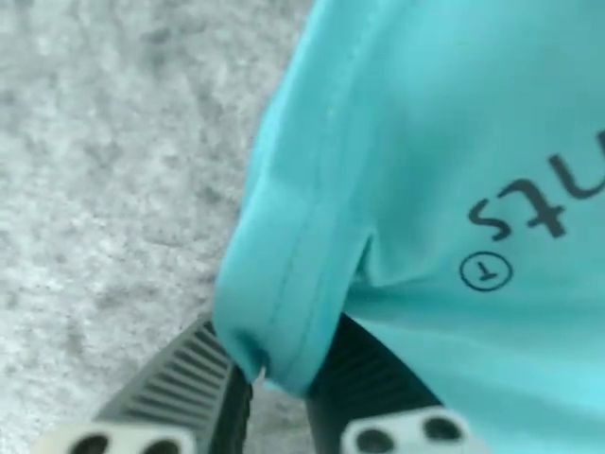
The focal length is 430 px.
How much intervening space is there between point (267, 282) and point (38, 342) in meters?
0.112

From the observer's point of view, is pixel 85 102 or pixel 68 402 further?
pixel 68 402

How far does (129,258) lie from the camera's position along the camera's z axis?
11.9 centimetres

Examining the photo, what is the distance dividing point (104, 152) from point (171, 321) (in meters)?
0.060

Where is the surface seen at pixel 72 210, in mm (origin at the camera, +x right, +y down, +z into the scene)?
(-59, -5, 111)

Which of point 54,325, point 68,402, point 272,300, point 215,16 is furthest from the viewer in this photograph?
point 68,402

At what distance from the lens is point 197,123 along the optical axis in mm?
86

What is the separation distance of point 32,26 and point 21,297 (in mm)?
95

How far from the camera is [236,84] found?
0.079 m

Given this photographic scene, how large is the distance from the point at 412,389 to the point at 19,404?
0.180 meters

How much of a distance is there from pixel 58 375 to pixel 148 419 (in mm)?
113

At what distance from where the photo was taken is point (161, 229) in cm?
10.9

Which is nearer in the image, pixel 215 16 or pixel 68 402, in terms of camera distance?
pixel 215 16

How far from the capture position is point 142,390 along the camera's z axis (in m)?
0.085

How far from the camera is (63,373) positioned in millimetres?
166

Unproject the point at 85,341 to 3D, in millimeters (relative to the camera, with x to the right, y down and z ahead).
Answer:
(-76, 39, 151)

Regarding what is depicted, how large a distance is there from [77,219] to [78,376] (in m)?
0.084

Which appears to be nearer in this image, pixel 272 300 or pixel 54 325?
pixel 272 300

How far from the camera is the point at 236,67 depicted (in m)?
0.077

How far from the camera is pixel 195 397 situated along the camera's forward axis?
3.34 inches

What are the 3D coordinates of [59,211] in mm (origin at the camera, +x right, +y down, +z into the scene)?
(-63, -5, 112)

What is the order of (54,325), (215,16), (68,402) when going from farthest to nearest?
(68,402), (54,325), (215,16)

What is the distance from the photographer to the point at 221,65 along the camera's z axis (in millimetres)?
78
